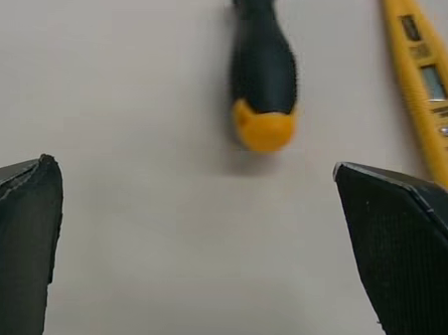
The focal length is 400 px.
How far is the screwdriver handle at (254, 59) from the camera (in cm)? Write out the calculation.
True size ~ 2.7 cm
Endpoints: (231, 59), (295, 59)
Size in pixels = 295 - 231 = 64 px
Distance from the camera = focal length * true size / size in pixels = 400 * 2.7 / 64 = 16.9 cm
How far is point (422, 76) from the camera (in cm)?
16.0
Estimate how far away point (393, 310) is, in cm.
7.3
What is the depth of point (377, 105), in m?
0.161
